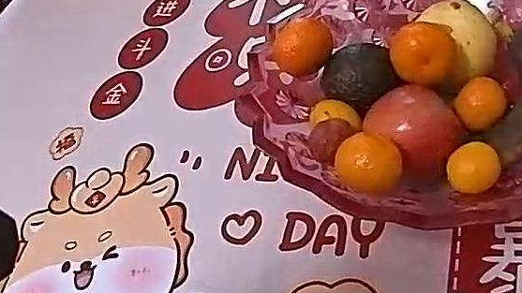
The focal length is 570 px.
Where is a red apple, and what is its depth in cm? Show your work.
Location: (410, 117)
Edge pixels: (384, 95), (446, 159)
Span in the image = sqrt((446 - 384)^2 + (159 - 95)^2) = 89 px
Physical span ≈ 5.9 cm
Depth = focal length * physical span / span in the image = 570 * 5.9 / 89 = 37.8 cm
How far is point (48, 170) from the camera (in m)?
0.48
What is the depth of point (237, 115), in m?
0.48
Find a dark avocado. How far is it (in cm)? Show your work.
Location: (358, 75)
Edge pixels: (332, 98), (386, 51)
Span in the image = sqrt((386 - 332)^2 + (98 - 51)^2) = 72 px
Physical span ≈ 5.1 cm
Depth = focal length * physical span / span in the image = 570 * 5.1 / 72 = 40.4 cm
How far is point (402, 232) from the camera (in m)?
0.38
